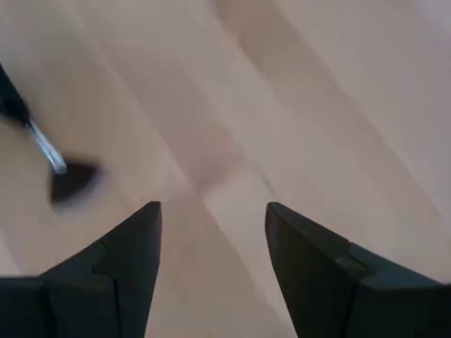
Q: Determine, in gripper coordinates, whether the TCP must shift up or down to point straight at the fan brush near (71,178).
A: down
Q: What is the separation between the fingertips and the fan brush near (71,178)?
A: 15.5 cm
